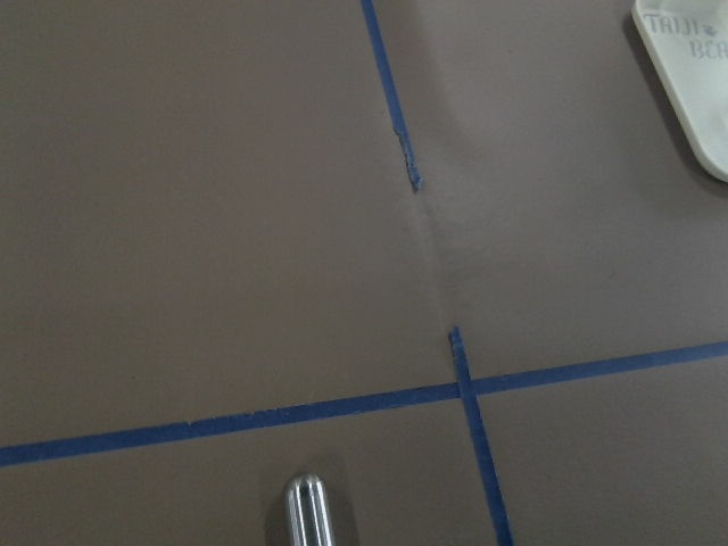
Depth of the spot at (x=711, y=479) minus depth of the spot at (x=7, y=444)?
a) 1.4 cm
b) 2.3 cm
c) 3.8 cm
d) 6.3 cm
d
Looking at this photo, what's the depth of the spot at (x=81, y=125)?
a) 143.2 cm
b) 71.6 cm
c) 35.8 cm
c
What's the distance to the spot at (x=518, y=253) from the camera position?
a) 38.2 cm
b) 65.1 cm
a
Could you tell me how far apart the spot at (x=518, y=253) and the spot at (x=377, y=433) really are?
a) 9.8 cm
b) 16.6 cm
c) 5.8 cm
b
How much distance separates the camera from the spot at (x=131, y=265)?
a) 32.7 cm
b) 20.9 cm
a
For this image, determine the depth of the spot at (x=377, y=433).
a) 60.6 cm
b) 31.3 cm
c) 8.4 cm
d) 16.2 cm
b
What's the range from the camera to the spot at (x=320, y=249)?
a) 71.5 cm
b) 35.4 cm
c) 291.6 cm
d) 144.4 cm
b
